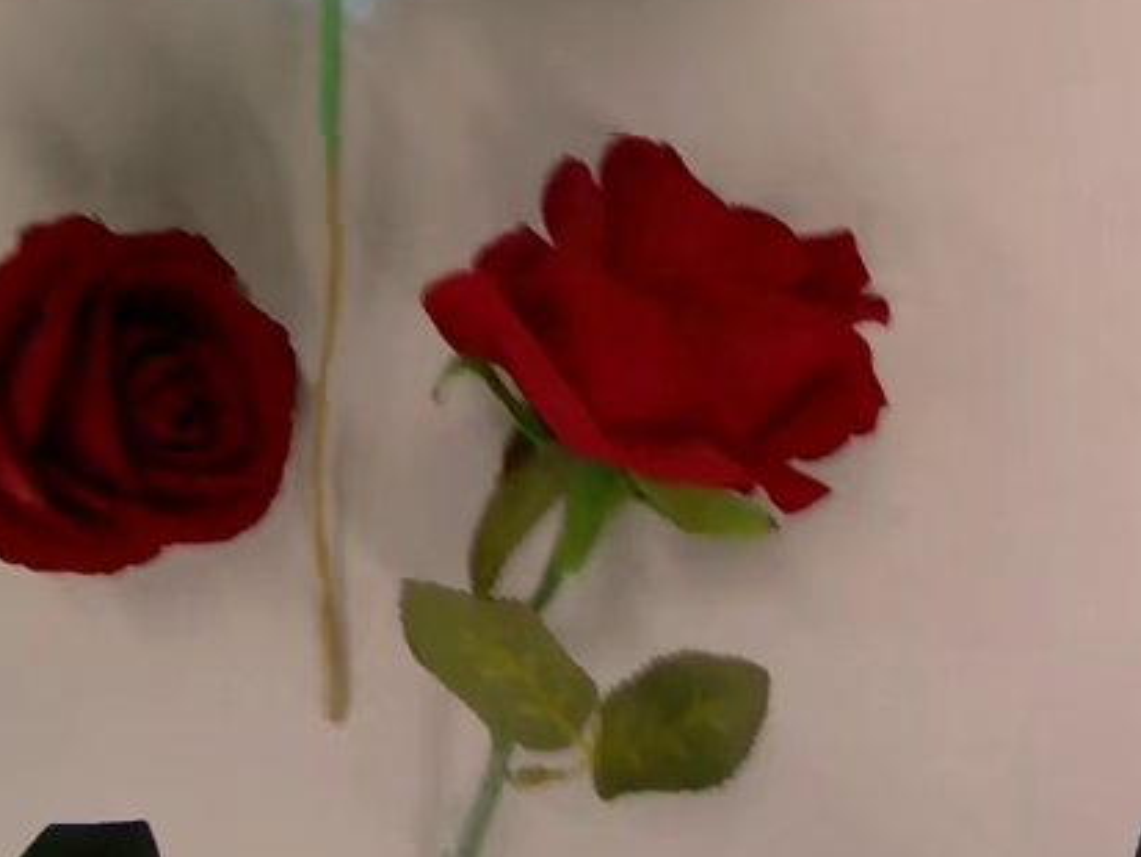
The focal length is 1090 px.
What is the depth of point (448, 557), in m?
0.283
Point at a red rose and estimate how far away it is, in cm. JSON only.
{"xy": [675, 324], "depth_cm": 19.9}
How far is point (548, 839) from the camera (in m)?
0.290
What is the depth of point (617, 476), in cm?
23.4
